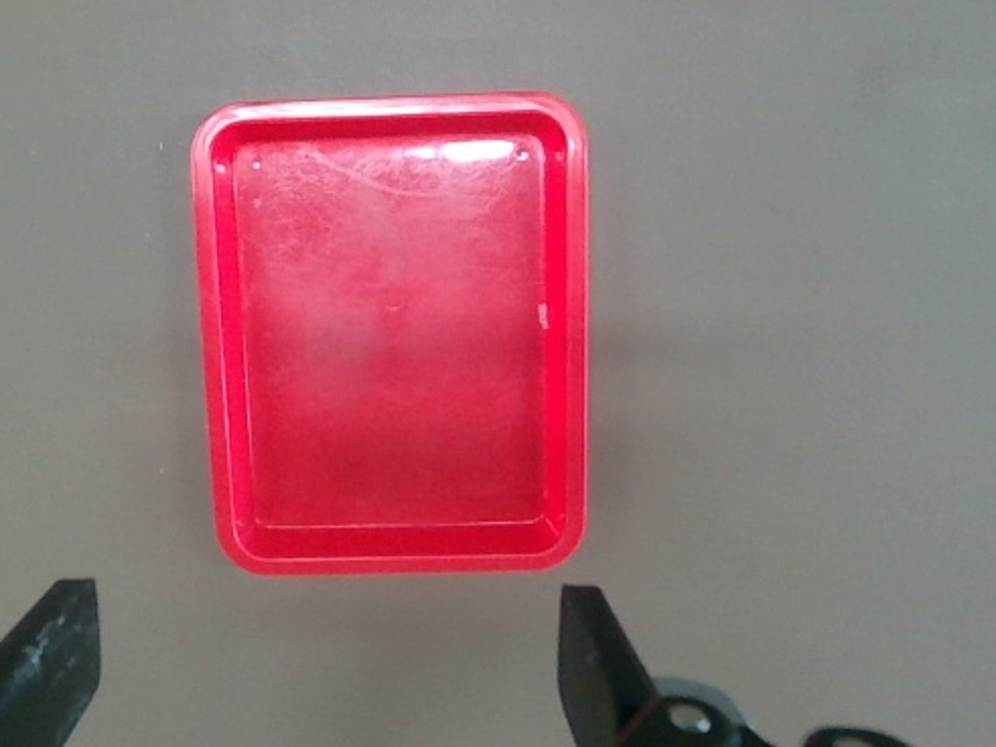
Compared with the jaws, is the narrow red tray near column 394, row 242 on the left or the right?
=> Hmm, right.
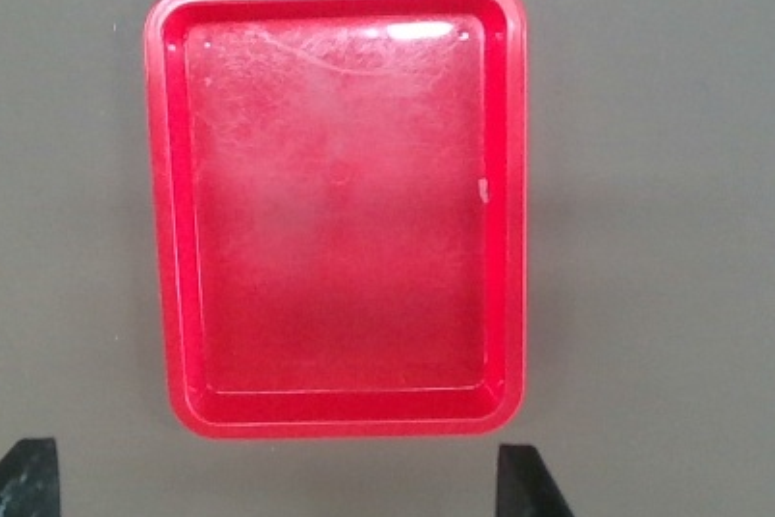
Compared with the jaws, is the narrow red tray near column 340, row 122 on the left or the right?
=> Hmm, right.
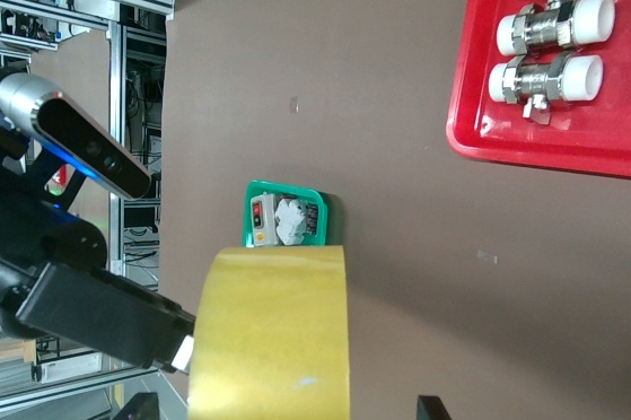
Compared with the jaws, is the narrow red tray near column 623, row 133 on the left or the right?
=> Hmm, right.
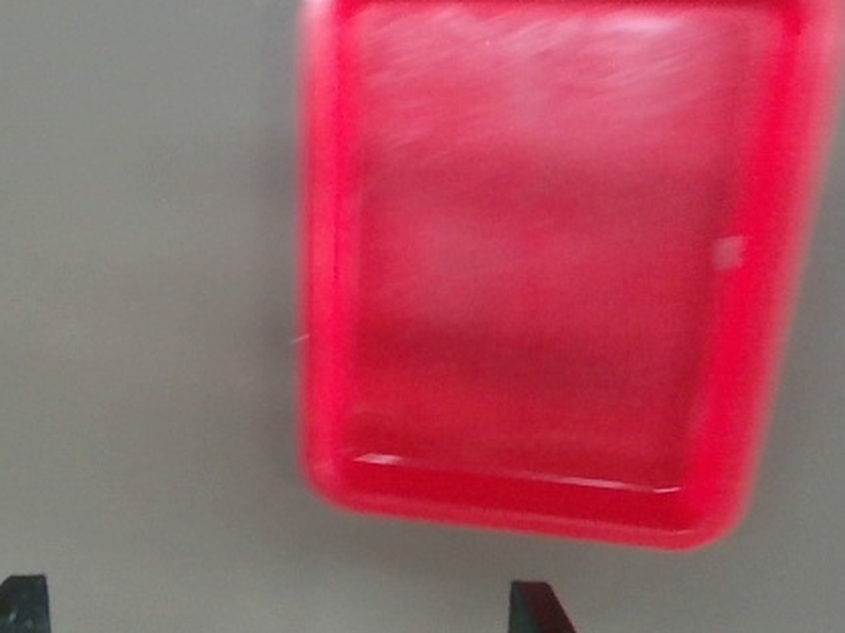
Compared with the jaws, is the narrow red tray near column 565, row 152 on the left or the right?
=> Hmm, right.
